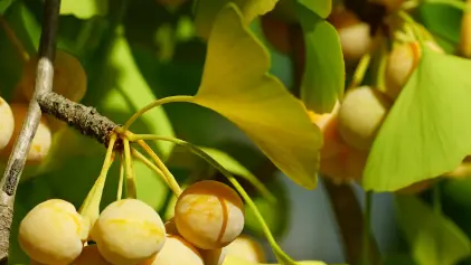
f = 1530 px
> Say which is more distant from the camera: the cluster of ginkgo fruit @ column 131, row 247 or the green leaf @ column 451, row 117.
The green leaf.
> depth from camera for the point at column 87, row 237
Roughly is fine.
503 millimetres.
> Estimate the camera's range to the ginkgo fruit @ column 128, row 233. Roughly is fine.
484 millimetres.
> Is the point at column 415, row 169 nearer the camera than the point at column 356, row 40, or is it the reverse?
The point at column 415, row 169.
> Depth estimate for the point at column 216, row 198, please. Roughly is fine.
504 millimetres.
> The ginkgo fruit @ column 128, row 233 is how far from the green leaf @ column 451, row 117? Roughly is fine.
150 millimetres.
